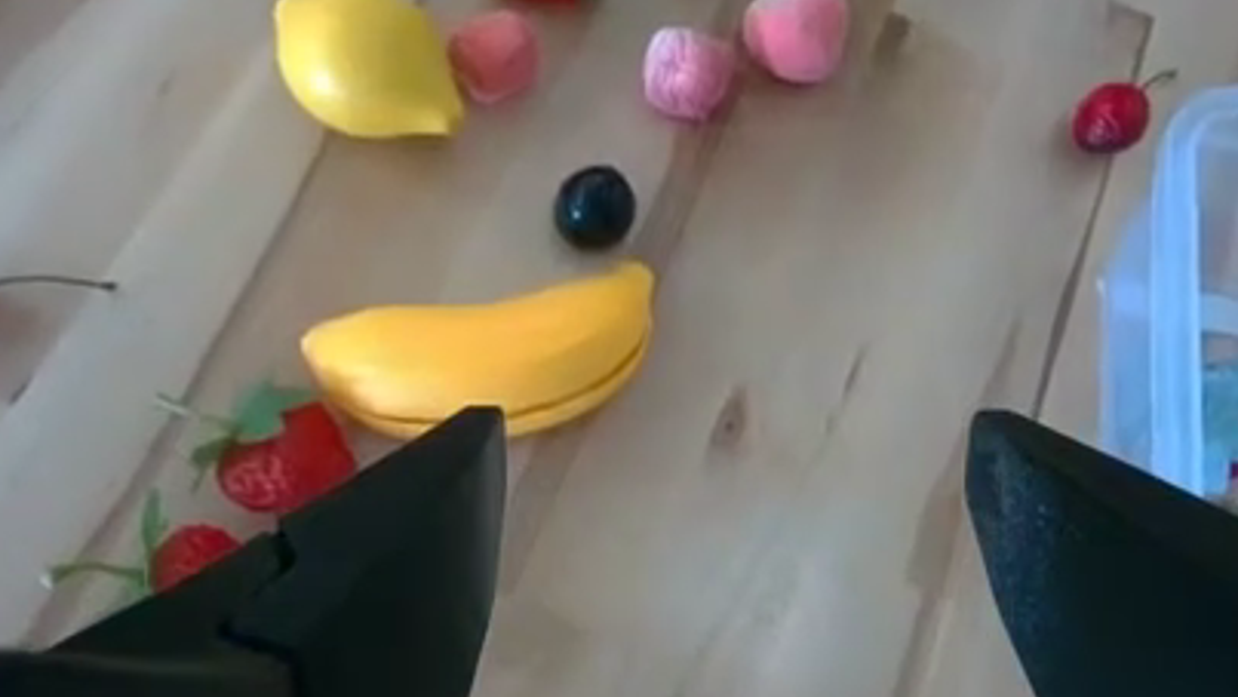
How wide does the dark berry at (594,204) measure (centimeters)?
2.3 centimeters
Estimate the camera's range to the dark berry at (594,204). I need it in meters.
0.284 meters
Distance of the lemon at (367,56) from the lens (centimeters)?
27.4 centimeters
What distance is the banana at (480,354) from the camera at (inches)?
10.0 inches
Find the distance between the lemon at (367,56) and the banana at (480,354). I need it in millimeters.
90 millimeters
